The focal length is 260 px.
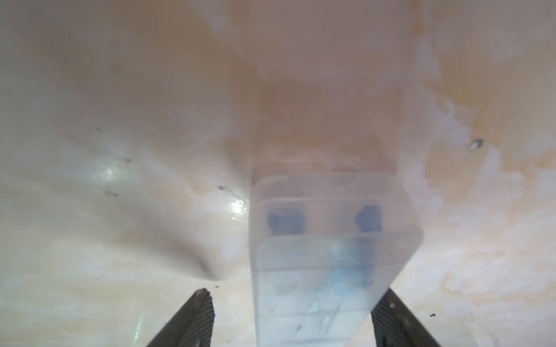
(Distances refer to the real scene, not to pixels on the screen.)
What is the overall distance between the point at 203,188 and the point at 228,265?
0.130 feet

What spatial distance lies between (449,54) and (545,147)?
0.147 ft

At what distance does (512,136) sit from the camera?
0.060 metres

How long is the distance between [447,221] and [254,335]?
125 mm

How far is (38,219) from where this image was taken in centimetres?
7.1

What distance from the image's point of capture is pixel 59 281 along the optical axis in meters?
0.095

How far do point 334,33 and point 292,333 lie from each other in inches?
3.62

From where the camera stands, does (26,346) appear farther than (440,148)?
Yes

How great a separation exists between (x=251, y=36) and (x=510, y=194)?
0.290ft

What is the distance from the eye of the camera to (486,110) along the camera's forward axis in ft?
0.179

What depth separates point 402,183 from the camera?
2.73 inches

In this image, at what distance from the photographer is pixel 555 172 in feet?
0.233

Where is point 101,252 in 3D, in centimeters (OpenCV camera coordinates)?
(-5.5, 2.3, 8.4)

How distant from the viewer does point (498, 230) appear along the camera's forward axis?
0.091 m

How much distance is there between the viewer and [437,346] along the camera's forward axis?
0.225ft

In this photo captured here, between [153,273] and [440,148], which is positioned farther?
[153,273]

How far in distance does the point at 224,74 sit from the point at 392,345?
0.300 feet

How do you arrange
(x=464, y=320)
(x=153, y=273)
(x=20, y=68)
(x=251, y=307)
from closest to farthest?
(x=20, y=68) → (x=153, y=273) → (x=251, y=307) → (x=464, y=320)

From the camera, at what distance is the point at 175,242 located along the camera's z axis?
8.2cm

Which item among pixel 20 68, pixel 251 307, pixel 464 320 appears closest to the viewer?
pixel 20 68

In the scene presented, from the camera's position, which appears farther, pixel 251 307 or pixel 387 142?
pixel 251 307

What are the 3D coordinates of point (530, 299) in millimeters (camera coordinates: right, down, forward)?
(149, 69, 148)

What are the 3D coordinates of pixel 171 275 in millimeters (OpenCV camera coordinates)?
(-39, 35, 97)
